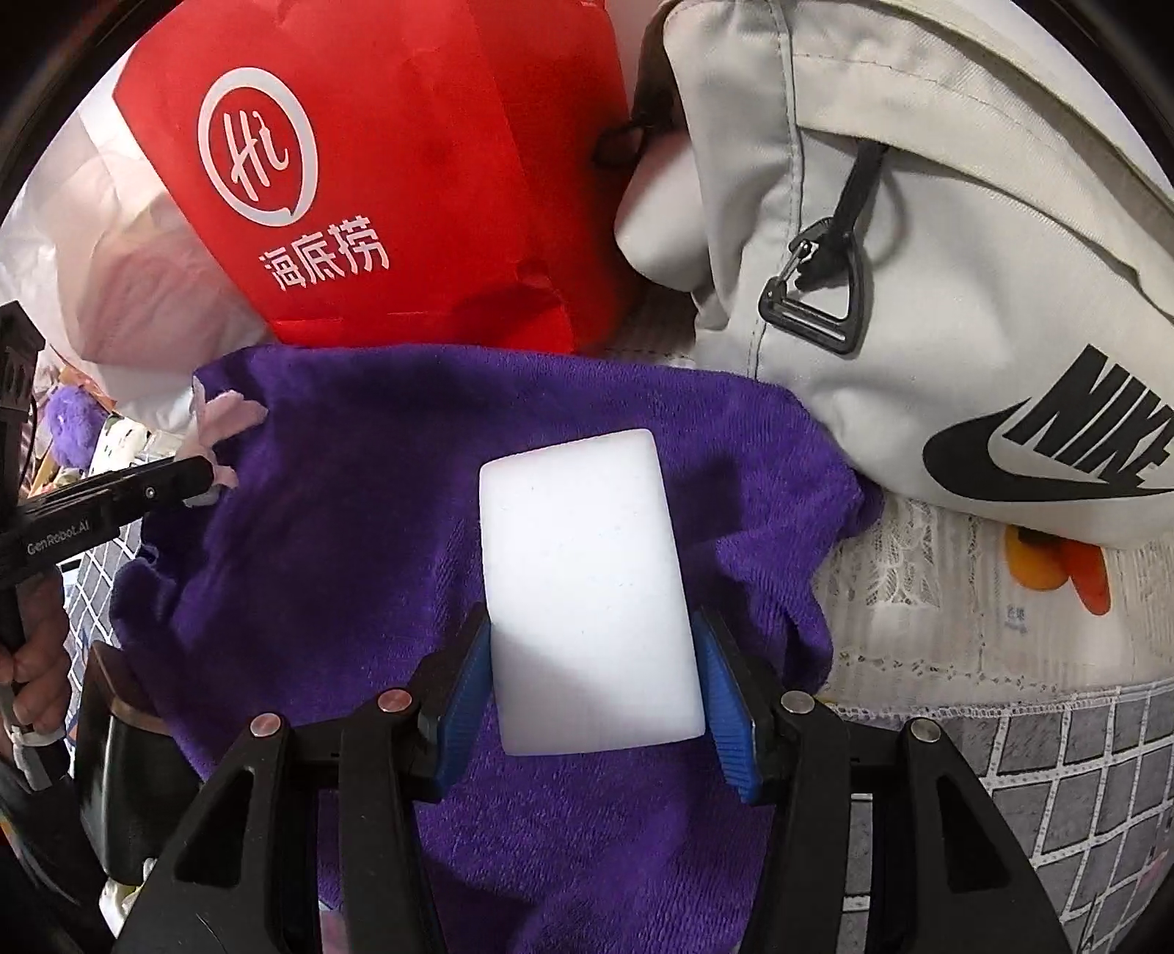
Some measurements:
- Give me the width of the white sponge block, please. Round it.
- 0.05 m
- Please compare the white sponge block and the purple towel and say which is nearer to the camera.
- the white sponge block
